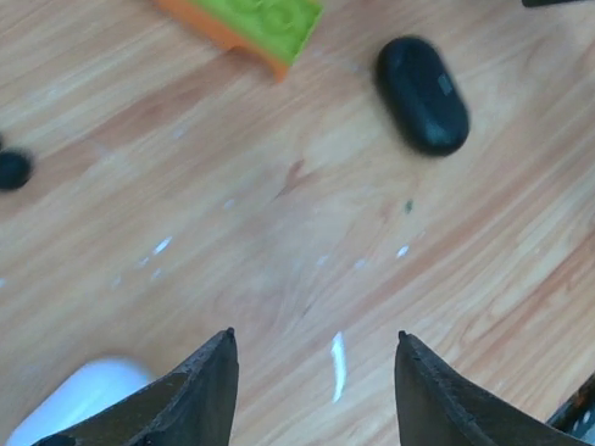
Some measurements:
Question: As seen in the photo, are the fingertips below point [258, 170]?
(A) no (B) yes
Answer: B

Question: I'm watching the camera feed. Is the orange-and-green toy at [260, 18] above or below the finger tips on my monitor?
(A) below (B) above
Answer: B

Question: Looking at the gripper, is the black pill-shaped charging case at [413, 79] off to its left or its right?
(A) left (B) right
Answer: B

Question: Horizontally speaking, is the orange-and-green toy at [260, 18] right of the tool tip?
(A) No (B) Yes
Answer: A

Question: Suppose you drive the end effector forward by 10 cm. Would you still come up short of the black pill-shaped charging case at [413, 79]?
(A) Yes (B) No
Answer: A

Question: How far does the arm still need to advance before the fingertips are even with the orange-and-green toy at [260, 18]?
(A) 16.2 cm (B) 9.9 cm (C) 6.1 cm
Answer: A

